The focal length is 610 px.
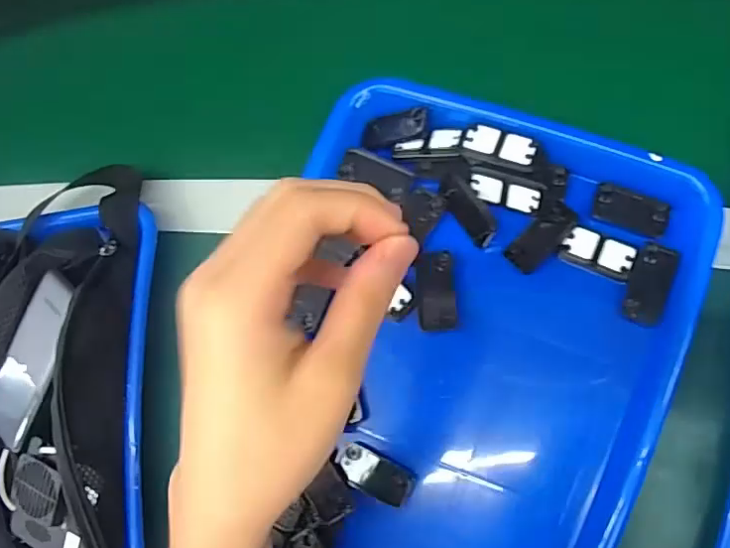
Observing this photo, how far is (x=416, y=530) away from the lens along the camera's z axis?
0.333 m

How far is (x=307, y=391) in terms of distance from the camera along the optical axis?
18.4 centimetres

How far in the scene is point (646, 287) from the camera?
32.2 cm

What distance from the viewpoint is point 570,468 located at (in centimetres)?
32.1

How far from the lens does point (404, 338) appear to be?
361mm

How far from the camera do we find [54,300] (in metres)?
0.394

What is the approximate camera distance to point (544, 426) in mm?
329

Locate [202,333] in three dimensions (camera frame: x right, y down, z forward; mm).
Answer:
(-51, 18, 185)

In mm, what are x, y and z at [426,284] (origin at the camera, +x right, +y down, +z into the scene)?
(37, 6, 362)

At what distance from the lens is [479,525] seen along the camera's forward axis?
32.8 cm

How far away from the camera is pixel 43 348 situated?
38.9 centimetres
